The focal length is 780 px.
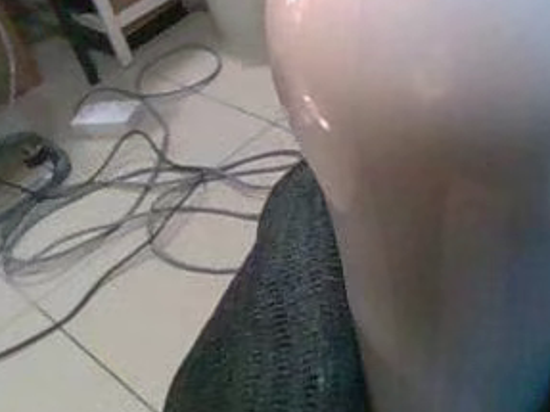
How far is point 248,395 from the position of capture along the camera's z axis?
0.201 ft

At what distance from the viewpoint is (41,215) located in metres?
1.361

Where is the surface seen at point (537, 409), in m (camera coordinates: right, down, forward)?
(0.023, 0.017, 0.066)

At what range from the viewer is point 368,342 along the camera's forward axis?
6.2 cm

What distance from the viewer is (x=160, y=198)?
131.9cm

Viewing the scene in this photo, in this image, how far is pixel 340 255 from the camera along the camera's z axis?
6.1cm

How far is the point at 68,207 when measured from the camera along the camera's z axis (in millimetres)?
1356

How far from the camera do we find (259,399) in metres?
0.061

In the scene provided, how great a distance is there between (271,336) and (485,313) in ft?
0.057

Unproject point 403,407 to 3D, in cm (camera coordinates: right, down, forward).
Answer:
(1.1, 1.7, 6.5)

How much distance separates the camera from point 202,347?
0.071 m

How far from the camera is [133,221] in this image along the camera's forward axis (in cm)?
128.9

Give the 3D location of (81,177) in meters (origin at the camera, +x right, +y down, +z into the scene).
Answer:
(-0.336, -0.052, 1.415)
